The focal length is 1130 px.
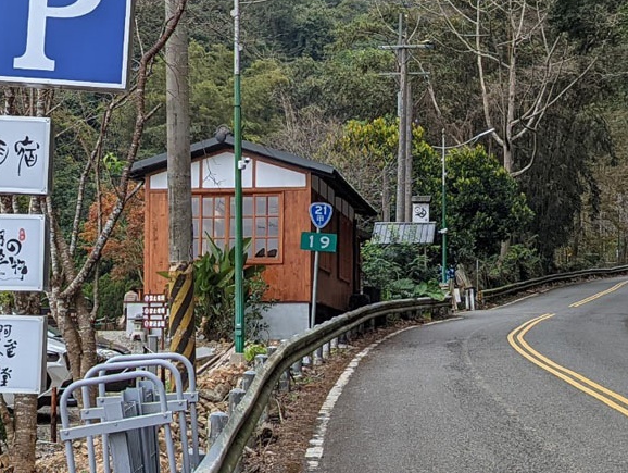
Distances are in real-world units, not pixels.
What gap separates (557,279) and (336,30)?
712 inches

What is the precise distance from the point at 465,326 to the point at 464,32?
2990 cm

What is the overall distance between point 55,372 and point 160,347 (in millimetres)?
3664

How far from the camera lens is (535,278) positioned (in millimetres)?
57319

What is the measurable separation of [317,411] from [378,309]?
15841mm

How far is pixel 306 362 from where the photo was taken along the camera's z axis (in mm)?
17498

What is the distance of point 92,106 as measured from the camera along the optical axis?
11453 mm

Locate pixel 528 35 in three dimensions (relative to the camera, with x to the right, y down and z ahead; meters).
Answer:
(9.95, -9.33, 53.50)

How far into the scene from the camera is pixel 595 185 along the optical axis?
65124 millimetres

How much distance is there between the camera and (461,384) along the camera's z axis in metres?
14.4

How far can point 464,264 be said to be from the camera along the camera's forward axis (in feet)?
172

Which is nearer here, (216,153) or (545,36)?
(216,153)

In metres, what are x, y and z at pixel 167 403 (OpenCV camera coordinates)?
(-0.66, 0.76, 5.10)

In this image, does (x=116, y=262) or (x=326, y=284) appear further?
(x=116, y=262)

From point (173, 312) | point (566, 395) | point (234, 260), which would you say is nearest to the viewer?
point (566, 395)

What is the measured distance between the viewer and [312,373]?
17.0 meters

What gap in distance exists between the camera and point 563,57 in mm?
54205

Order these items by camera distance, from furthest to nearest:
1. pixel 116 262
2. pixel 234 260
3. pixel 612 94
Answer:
pixel 612 94
pixel 116 262
pixel 234 260

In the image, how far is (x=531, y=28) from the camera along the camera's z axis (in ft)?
177

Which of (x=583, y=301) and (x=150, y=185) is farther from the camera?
(x=583, y=301)

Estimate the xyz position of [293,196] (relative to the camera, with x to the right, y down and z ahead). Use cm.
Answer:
(-48, -95, 2671)

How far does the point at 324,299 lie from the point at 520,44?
1198 inches

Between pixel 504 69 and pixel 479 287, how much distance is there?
11.9 meters
